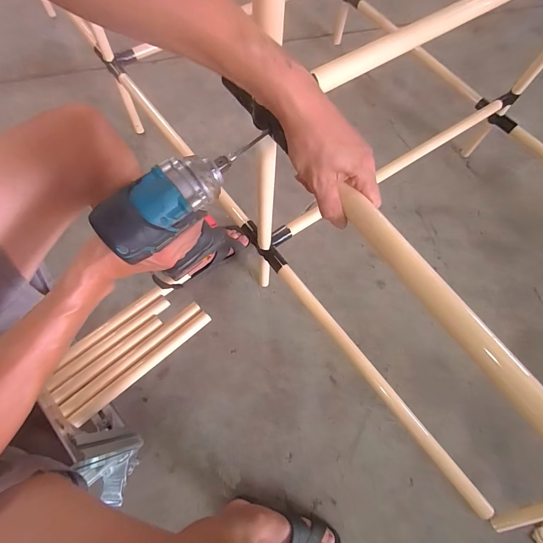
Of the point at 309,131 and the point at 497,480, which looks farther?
the point at 497,480

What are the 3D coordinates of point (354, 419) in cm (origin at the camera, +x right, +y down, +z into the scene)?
(20.4, 36.6, 75.7)

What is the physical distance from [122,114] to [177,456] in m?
1.116

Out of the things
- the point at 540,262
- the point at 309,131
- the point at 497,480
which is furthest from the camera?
the point at 540,262

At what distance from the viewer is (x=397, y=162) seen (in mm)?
779

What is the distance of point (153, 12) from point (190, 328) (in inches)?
21.23

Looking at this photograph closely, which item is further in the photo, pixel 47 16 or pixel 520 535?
pixel 47 16

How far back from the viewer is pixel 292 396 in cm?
78.3

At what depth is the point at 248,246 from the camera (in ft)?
3.004

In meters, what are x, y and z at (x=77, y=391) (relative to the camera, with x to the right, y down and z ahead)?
(-0.377, 0.235, 0.604)

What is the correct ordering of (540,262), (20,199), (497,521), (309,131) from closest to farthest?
(309,131) → (20,199) → (497,521) → (540,262)

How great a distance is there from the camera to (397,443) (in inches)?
28.89

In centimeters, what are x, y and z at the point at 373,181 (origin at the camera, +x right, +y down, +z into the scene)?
(9.9, -8.6, 31.4)

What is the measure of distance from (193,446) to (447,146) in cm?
118.7

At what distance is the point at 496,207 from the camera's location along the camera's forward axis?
1.026 m

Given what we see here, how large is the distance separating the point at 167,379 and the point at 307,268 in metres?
0.484

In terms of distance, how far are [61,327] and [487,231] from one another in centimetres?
112.9

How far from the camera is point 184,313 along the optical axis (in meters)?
0.674

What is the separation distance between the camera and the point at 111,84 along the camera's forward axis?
3.692ft

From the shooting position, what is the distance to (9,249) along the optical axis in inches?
16.00

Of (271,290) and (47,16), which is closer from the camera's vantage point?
(271,290)

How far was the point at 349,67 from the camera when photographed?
0.394 meters

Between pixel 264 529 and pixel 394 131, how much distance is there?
4.042 feet
